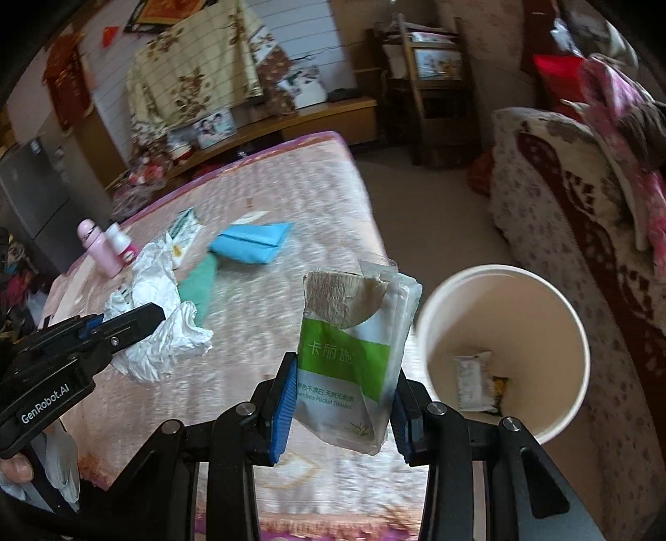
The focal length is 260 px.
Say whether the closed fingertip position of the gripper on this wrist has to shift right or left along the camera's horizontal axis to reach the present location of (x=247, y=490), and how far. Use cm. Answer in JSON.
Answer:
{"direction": "left", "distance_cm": 2.2}

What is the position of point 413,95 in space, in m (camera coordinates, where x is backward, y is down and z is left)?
(-0.955, -1.005, -0.391)

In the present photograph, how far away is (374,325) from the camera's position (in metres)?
0.090

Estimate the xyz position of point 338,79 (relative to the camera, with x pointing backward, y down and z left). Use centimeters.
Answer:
(-122.0, -138.6, -2.2)

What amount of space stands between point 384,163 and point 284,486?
1.594 m

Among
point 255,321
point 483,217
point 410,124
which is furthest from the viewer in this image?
point 410,124

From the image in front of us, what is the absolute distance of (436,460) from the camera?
54 millimetres

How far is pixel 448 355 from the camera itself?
49.3cm

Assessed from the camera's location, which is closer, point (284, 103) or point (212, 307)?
point (212, 307)

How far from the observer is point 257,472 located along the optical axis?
0.171 meters

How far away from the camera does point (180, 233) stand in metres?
0.387

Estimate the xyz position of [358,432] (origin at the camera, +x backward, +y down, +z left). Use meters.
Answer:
(-0.095, 0.056, -0.010)

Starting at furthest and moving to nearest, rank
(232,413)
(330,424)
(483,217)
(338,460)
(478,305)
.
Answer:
(483,217) > (478,305) > (338,460) > (330,424) > (232,413)

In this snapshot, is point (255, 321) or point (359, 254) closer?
point (255, 321)

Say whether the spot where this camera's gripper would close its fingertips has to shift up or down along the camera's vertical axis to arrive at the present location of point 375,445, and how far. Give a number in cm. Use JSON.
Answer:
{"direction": "down", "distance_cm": 2.6}

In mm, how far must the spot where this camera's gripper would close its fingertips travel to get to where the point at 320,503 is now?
123

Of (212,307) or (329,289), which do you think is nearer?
(329,289)

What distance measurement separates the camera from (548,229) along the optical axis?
49.2 cm

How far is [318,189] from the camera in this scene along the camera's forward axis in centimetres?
43.0

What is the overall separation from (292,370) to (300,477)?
12.9cm

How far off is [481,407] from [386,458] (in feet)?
1.230

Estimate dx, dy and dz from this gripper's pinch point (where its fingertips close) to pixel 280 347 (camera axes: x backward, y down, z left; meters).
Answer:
(-0.116, 0.015, 0.055)

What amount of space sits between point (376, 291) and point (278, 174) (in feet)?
1.742

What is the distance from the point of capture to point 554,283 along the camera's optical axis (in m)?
0.521

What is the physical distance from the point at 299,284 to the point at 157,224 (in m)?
0.562

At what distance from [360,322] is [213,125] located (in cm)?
175.6

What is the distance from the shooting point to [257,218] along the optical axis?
41.4cm
